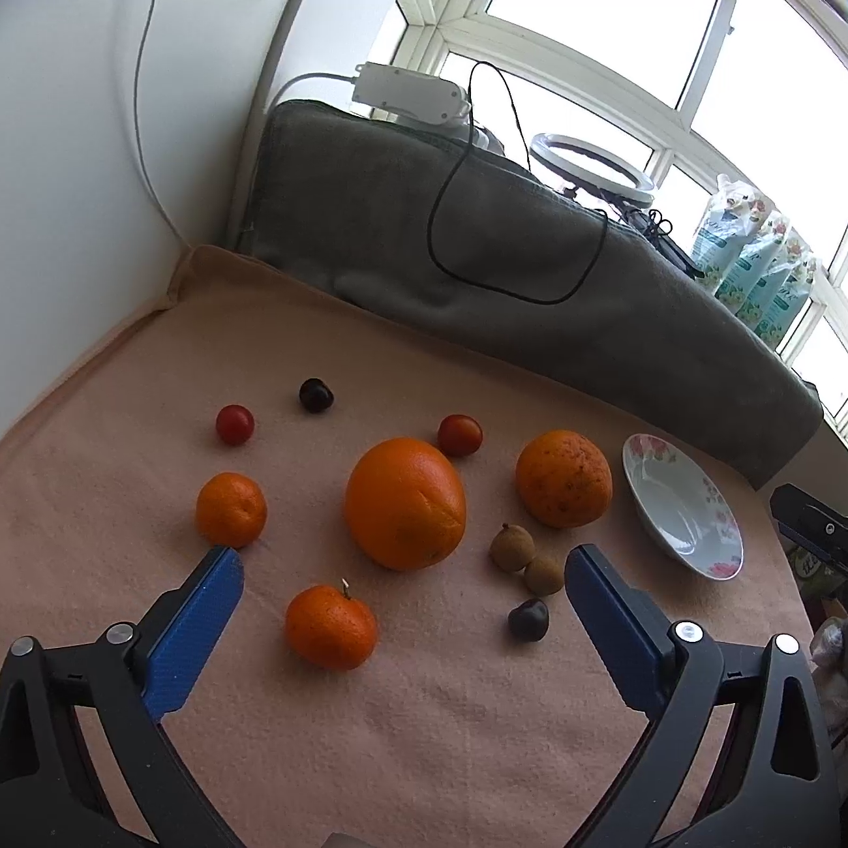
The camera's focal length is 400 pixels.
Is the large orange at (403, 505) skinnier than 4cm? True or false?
false

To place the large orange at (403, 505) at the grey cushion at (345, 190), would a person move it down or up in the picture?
up

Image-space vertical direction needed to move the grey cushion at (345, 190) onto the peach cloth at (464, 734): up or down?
down

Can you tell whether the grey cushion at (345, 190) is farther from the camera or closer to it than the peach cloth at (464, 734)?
farther

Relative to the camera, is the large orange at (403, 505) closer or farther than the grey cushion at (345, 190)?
closer

